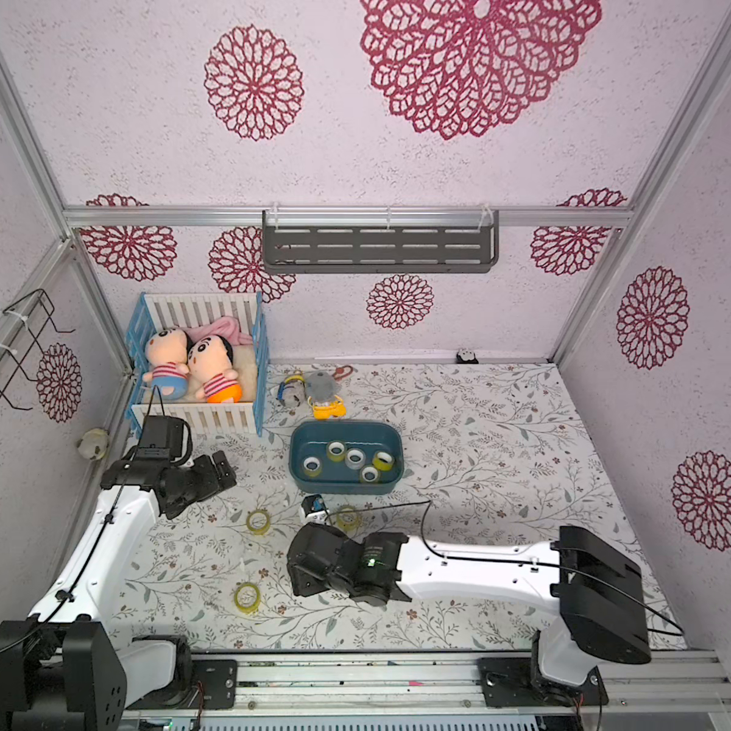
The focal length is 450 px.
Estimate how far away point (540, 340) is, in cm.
124.9
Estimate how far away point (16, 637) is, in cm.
40.1
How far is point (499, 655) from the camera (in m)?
0.80
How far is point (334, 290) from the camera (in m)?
1.12
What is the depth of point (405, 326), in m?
1.22
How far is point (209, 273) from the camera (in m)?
1.08
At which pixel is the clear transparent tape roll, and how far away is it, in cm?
(356, 458), 103.5 cm
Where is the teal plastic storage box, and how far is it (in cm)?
(325, 457), 104.3 cm
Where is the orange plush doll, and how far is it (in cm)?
(211, 358), 104.7 cm
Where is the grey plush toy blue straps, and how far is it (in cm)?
(292, 390), 111.7 cm
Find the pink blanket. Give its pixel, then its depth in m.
(229, 327), 1.124 m
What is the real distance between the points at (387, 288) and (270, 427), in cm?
44.8
